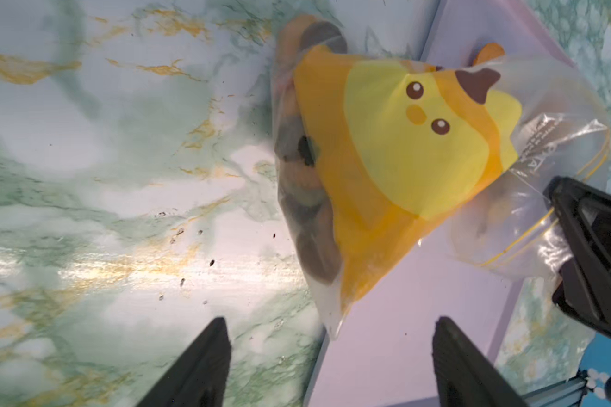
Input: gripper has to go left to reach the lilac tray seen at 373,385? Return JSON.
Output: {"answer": false}
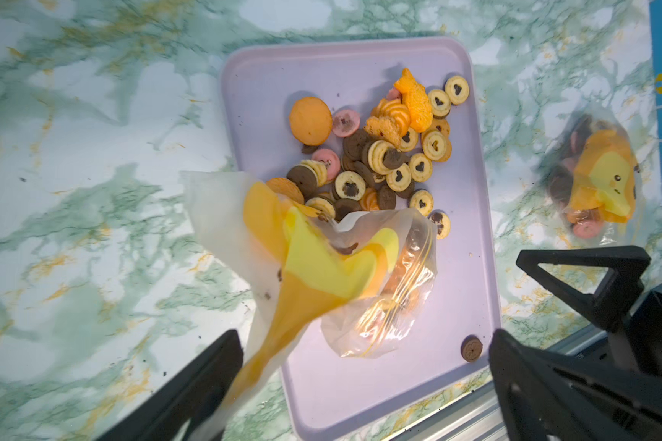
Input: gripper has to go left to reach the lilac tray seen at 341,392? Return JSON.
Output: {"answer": true}
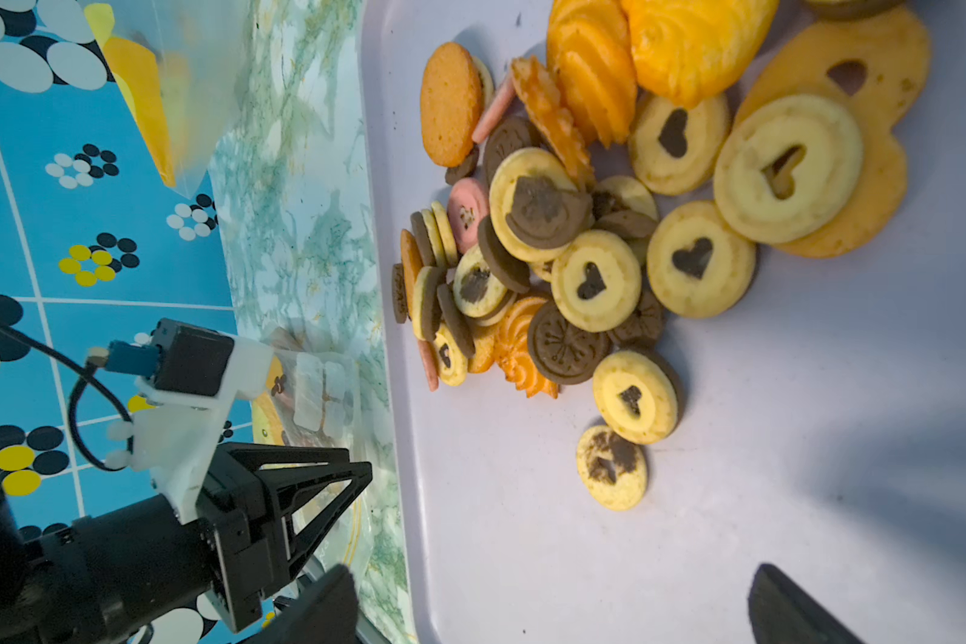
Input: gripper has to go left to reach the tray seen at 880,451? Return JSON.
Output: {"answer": false}
